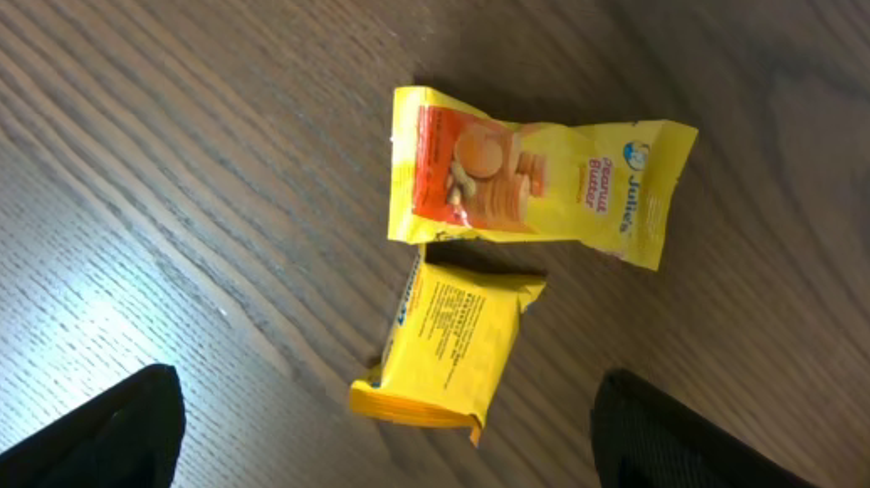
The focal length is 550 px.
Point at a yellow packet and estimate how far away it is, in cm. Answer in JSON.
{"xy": [497, 181], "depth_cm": 21.9}
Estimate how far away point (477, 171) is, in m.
0.22
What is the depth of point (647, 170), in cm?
22.7
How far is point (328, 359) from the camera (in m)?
0.25
